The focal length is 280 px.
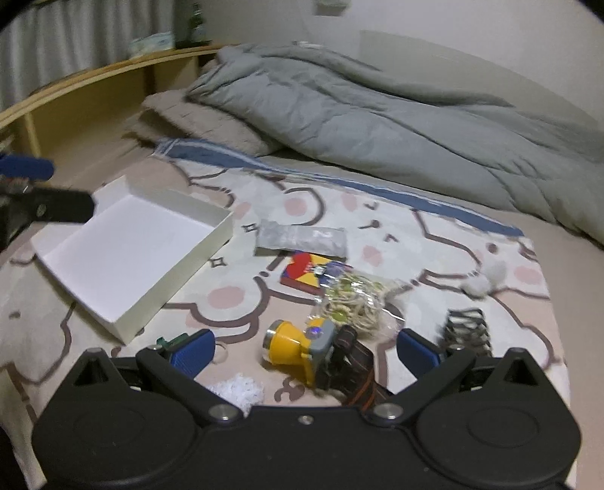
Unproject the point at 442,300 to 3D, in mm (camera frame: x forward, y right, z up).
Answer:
(379, 197, -55)

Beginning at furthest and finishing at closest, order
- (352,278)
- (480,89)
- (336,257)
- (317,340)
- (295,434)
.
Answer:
(480,89) > (336,257) > (352,278) > (317,340) > (295,434)

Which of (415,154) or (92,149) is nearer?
(415,154)

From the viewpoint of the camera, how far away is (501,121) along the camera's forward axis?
27.69 inches

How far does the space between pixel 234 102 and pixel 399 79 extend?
0.562m

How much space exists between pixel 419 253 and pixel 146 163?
0.670 m

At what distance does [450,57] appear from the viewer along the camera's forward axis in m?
0.787

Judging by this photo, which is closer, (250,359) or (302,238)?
(250,359)

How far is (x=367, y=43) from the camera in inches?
34.60

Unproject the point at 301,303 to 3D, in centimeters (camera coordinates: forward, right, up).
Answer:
(36.9, -1.0, -5.4)

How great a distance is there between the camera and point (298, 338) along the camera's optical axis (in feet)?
0.925

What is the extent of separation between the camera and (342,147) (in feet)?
2.201

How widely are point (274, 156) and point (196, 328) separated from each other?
0.585 meters

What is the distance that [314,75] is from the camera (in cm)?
73.2

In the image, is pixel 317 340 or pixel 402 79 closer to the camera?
pixel 317 340

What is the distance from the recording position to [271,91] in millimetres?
661

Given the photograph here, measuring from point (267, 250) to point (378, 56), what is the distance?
100.1cm

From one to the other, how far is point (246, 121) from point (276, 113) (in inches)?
3.78

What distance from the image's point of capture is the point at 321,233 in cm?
44.3

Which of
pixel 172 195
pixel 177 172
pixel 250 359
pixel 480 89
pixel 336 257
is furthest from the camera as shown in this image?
pixel 480 89

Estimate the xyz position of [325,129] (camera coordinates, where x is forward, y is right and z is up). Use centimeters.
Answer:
(67.5, 4.3, 34.5)

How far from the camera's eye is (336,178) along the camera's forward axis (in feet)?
2.144

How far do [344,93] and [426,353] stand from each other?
83.4 cm
